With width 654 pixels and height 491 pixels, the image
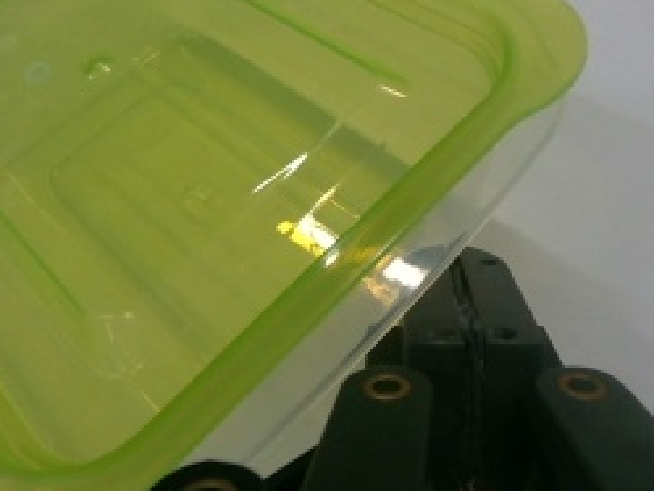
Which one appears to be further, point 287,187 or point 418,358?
point 287,187

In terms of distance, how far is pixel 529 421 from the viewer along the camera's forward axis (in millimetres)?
69

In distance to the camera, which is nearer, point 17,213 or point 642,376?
point 642,376

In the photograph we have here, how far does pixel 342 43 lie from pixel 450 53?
0.034 meters

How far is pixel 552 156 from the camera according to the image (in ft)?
0.453

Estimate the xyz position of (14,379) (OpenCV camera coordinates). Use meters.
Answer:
(-0.065, 0.028, 0.128)

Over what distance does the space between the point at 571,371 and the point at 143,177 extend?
0.441 ft

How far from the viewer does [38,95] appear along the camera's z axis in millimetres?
198

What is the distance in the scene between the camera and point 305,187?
0.487ft

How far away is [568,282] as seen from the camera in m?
0.124

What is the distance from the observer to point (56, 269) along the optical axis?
152mm

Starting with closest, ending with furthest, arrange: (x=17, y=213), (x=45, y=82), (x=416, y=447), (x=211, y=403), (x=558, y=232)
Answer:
(x=416, y=447), (x=211, y=403), (x=558, y=232), (x=17, y=213), (x=45, y=82)

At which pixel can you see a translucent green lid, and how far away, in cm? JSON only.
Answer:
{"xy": [172, 211], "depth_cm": 15.6}

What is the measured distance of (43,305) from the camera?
0.143 meters

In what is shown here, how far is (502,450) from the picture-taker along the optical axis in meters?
0.073

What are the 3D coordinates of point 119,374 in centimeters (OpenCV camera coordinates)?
(-4.2, 2.6, 12.2)

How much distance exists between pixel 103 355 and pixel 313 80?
9.6 centimetres

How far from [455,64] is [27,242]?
4.99 inches
